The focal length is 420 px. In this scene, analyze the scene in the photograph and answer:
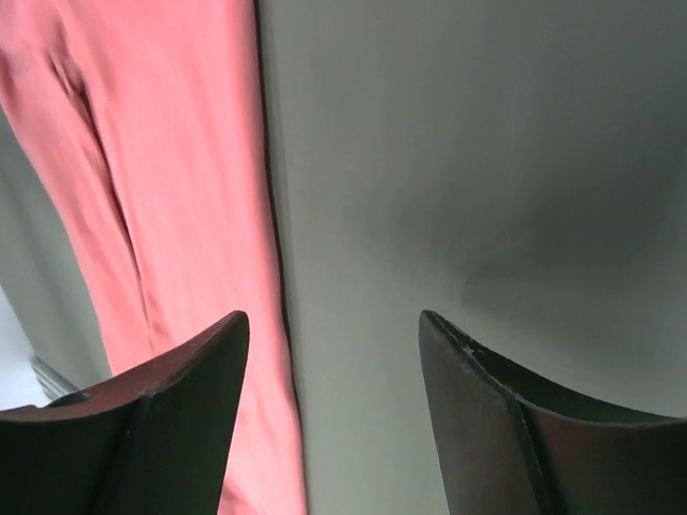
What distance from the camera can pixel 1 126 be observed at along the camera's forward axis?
350mm

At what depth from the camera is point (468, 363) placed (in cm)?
10.0

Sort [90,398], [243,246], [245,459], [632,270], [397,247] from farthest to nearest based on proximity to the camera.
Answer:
[245,459] > [243,246] > [397,247] > [632,270] > [90,398]

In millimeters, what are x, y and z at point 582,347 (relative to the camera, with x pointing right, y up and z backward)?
(75, -27, -132)

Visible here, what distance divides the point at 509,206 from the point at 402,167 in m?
0.038

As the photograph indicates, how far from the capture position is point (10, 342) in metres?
0.718

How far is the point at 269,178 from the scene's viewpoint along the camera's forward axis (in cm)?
18.5

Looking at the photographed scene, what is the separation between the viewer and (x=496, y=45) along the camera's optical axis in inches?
4.37

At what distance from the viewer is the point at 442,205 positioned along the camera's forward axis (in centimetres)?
14.0

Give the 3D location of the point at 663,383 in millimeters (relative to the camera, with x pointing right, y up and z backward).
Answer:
(94, -36, -122)

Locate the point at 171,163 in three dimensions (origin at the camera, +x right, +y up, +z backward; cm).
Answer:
(-9.1, 5.2, -22.1)

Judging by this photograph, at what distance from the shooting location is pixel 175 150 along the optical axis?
0.215 meters

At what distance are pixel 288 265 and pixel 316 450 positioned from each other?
0.432 feet

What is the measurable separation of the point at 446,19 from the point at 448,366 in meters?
0.095

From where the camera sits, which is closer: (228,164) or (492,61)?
(492,61)

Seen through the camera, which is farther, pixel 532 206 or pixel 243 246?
pixel 243 246

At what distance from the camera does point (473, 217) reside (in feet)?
0.444

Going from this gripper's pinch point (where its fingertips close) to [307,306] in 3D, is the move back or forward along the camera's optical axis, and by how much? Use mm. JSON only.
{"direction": "forward", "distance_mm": 57}

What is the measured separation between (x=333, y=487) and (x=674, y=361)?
21.7 centimetres

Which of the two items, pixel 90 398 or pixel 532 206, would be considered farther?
pixel 532 206

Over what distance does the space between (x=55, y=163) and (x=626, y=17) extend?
13.40 inches

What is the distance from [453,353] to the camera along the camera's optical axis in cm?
10.8

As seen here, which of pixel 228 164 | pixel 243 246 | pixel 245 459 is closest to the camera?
pixel 228 164

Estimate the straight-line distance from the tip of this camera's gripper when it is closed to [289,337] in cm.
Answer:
8.4

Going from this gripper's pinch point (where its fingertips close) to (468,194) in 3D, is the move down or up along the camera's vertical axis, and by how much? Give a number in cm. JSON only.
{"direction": "up", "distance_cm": 4.1}

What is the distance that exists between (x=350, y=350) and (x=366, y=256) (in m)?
0.054

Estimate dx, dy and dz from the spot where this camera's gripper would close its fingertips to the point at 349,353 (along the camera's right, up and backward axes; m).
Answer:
(0.007, -0.024, -0.053)
